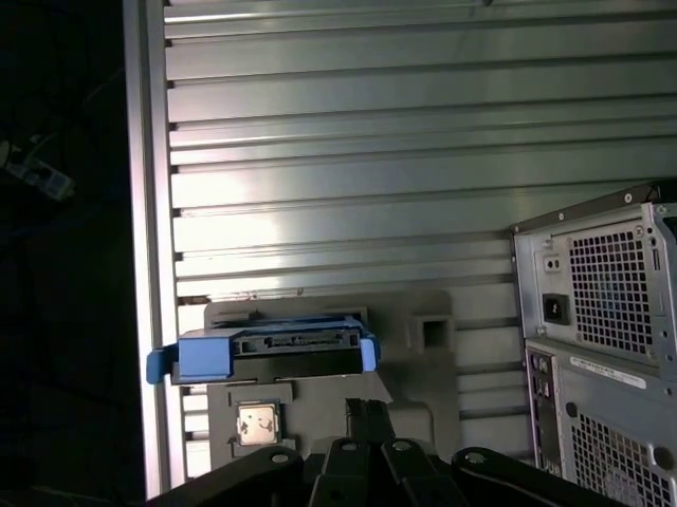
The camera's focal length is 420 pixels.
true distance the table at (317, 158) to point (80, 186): 1091 mm
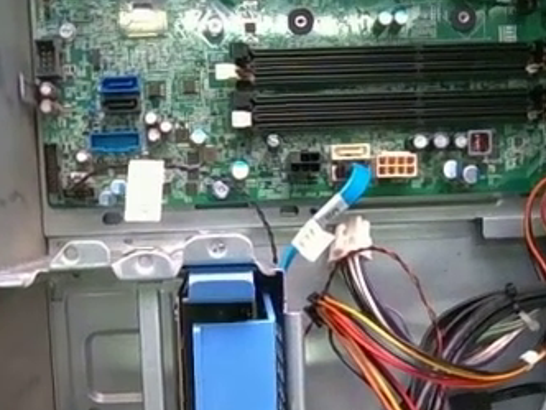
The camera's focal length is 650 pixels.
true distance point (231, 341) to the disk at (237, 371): 8 mm
